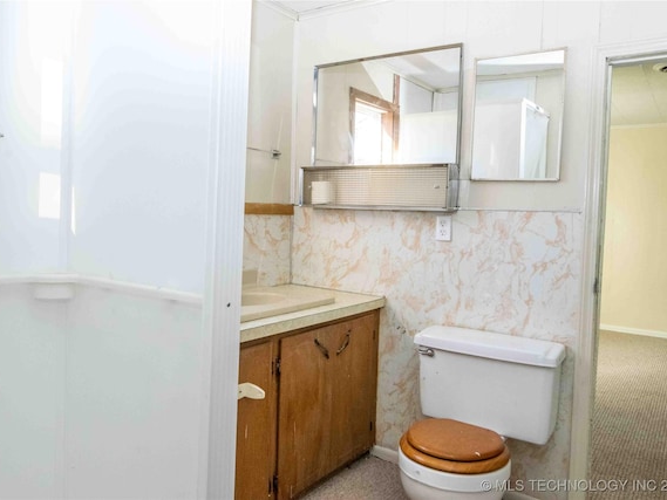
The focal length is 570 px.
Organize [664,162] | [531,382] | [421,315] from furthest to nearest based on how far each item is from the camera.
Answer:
[664,162], [421,315], [531,382]

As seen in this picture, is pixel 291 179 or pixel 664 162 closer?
pixel 291 179

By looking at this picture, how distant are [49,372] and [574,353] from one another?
187 centimetres

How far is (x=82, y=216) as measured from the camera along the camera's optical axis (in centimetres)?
176

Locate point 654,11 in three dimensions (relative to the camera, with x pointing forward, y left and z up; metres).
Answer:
(1.99, -1.11, 0.83)

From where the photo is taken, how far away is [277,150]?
2.75 m

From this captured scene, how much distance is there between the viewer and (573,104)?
2.13 meters

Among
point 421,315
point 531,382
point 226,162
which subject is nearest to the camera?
point 226,162

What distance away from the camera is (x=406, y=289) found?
2.55 meters

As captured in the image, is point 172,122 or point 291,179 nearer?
point 172,122

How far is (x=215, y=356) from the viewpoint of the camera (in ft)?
4.57

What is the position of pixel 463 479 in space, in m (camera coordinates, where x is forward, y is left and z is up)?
(1.77, -0.41, -0.72)

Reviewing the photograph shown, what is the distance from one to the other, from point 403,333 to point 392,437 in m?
0.49

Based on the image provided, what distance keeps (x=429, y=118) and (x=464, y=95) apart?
17 centimetres

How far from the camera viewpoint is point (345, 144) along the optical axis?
8.80 feet

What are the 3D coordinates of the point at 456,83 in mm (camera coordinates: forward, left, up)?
(2370, -513, 694)

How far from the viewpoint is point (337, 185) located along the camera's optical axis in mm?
2657

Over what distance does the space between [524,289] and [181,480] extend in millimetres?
1475

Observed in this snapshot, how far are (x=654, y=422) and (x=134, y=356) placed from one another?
118 inches

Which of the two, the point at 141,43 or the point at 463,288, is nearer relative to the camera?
the point at 141,43

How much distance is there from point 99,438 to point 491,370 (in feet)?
4.50

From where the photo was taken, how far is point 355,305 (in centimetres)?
239

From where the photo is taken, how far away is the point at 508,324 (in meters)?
2.30
